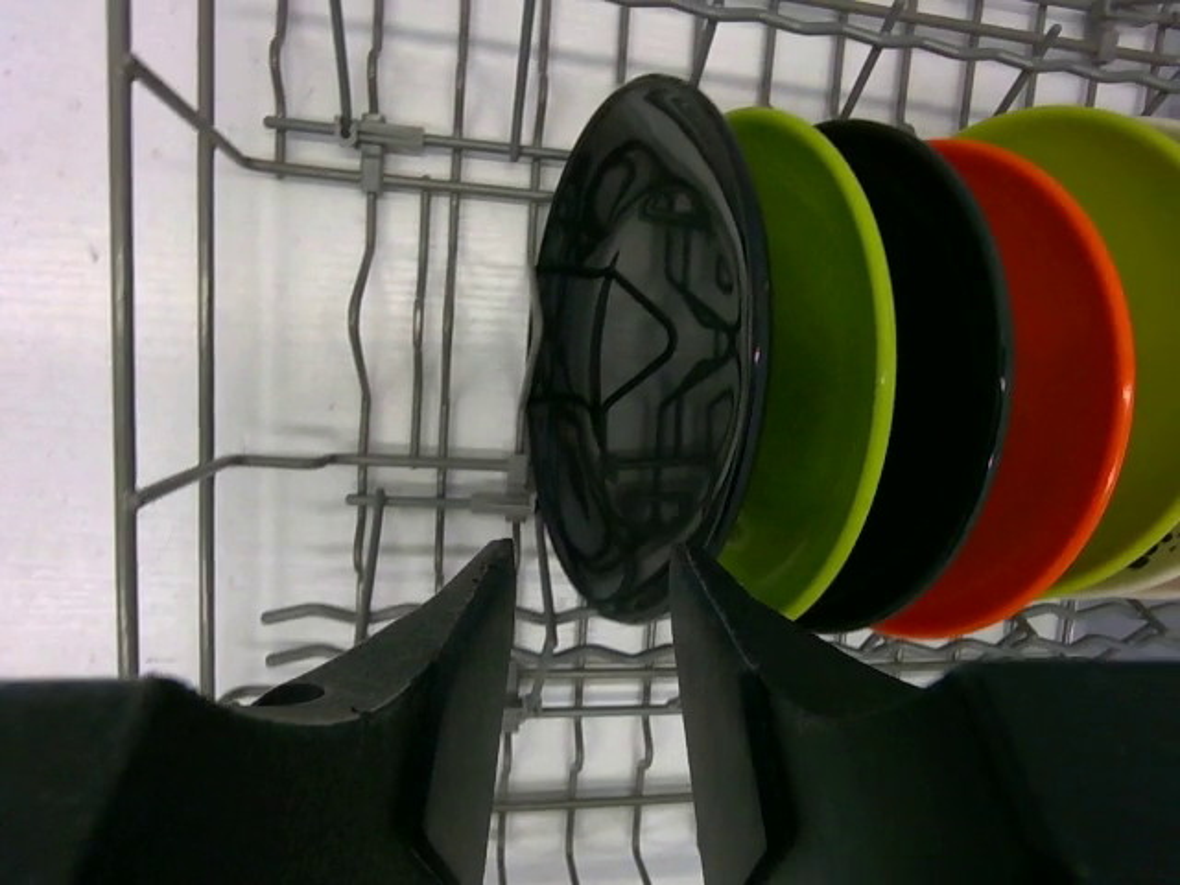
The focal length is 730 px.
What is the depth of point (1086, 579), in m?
0.188
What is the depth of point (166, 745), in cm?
3.5
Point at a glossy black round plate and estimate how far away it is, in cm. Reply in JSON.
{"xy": [677, 360], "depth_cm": 17.1}
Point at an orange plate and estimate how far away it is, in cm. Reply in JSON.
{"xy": [1075, 354], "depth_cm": 17.0}
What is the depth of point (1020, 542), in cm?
18.2
